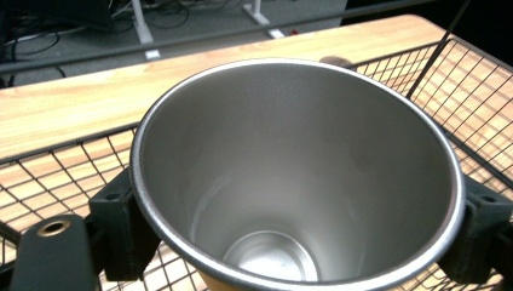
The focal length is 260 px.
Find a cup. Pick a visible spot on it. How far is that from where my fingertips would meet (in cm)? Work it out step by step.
Where the fingertips would meet: at (280, 160), depth ≈ 11.2 cm
Cup: at (297, 176), depth ≈ 12.2 cm
Forward = object depth - fingertip depth = 12.2 - 11.2 = 1.0 cm
Right of the fingertips ≈ 0.9 cm
Down from the fingertips ≈ 0.8 cm
Total distance = √(forward² + right² + down²) = √(1.0² + 0.9² + 0.8²) = 1.6 cm
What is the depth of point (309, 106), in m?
0.10
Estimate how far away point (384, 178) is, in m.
0.09
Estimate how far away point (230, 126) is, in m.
0.10
